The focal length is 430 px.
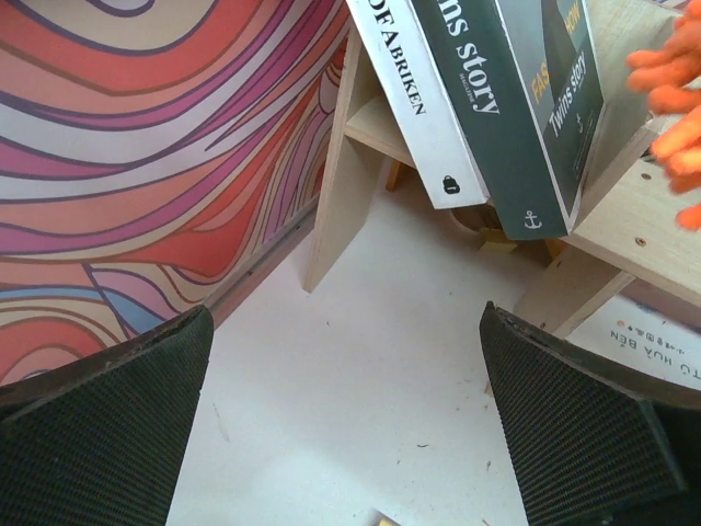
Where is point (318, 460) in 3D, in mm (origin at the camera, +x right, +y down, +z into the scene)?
(-32, 194, 420)

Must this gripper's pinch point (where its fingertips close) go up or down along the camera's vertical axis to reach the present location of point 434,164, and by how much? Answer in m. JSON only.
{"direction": "up", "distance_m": 0.080}

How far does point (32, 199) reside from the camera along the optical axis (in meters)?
0.283

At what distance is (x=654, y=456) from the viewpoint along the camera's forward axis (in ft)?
0.212

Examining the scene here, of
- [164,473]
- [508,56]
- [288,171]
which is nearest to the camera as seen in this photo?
[164,473]

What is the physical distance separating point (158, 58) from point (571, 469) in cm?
34.6

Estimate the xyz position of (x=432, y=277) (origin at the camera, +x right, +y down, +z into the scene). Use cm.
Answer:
(11.1, 2.1, 59.0)

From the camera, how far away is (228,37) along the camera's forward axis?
14.13 inches

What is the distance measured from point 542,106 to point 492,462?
36.4 cm

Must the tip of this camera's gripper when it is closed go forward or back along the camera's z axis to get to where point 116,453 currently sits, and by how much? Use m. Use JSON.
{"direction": "back", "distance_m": 0.062}

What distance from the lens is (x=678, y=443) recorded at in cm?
6.0

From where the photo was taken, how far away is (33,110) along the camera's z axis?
0.829 ft

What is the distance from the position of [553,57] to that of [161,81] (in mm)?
275

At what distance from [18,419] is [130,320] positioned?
428 millimetres

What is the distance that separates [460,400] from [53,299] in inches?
16.17

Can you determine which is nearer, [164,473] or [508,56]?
[164,473]

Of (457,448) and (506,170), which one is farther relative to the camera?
(457,448)

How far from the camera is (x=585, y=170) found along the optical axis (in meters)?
0.301

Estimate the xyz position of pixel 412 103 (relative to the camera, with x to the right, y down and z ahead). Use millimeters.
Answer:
(36, -94, 254)

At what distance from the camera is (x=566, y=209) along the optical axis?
26.5cm

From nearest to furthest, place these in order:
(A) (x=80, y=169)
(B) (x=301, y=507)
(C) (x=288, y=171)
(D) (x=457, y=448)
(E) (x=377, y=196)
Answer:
(A) (x=80, y=169) → (B) (x=301, y=507) → (D) (x=457, y=448) → (C) (x=288, y=171) → (E) (x=377, y=196)

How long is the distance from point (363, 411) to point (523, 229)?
271mm

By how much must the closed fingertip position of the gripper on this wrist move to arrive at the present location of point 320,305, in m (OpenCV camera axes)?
(-0.036, 0.035, 0.382)

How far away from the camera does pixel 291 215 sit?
67.0cm

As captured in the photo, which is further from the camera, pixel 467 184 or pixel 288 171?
pixel 288 171

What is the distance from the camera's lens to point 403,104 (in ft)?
0.843

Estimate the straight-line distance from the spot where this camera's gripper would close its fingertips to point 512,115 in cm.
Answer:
15.7
